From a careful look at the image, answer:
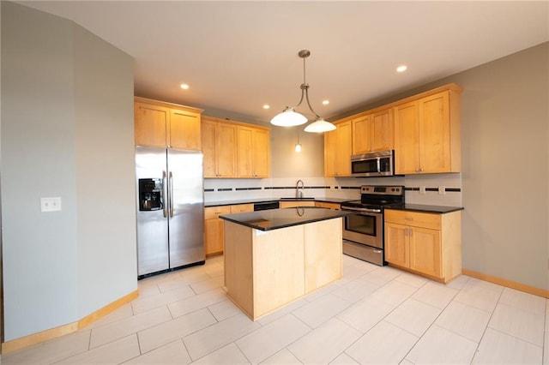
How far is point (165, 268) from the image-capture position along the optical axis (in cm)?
304

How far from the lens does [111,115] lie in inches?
87.3

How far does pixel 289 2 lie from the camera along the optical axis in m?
1.70

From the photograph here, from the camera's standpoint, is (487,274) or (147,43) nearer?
(147,43)

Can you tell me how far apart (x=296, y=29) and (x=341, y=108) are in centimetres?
253

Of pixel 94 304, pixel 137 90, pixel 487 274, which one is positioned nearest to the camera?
pixel 94 304

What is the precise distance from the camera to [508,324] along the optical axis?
6.23 feet

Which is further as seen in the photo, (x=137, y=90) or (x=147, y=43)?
(x=137, y=90)

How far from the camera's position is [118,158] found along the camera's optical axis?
89.4 inches

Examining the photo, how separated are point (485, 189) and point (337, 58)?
7.97 feet

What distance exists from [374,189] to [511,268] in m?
1.87

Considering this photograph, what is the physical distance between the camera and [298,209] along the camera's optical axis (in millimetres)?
2854

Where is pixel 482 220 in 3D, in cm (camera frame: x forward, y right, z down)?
(272, 261, 48)

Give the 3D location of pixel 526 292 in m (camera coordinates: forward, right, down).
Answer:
(2.40, 2.78, 1.22)

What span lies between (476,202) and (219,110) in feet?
14.1

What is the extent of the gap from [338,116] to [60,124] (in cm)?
433

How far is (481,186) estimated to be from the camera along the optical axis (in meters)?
2.72

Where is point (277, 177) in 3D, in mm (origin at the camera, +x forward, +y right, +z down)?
(5086, 70, -111)

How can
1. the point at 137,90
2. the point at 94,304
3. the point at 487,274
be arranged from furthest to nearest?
the point at 137,90 > the point at 487,274 > the point at 94,304

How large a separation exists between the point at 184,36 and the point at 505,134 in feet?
12.1

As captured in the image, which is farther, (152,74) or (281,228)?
(152,74)

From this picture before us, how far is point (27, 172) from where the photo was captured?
68.4 inches

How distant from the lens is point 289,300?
225 cm
